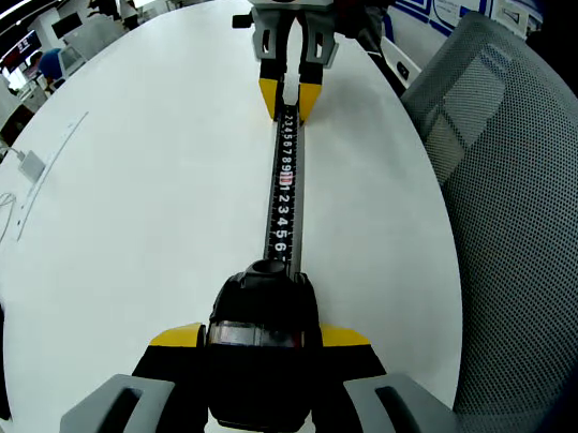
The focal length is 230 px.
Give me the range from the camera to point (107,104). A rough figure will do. It's 0.30 m away.
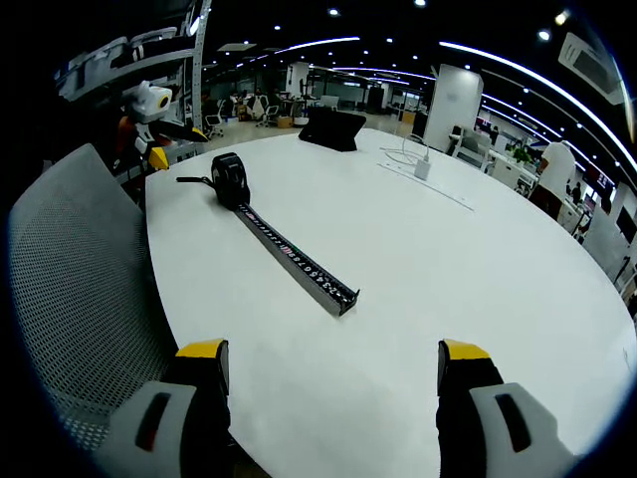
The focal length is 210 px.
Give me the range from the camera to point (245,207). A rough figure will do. It's 0.32 m away.
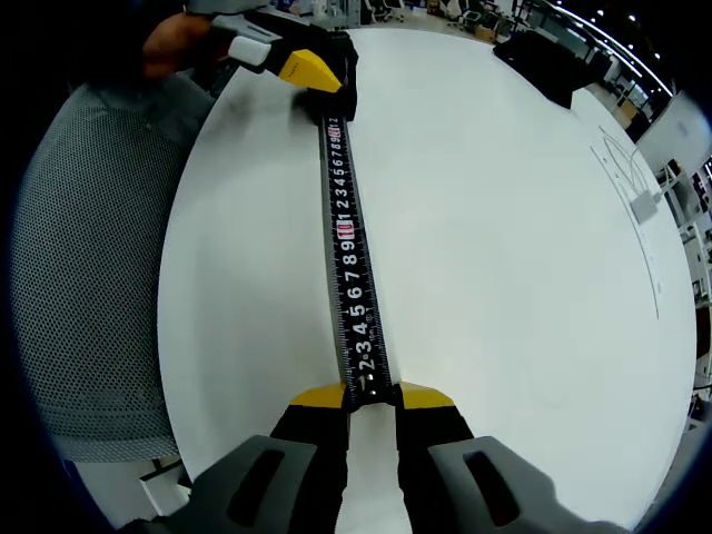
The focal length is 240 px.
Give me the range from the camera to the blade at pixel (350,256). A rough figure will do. It's 0.13 m away.
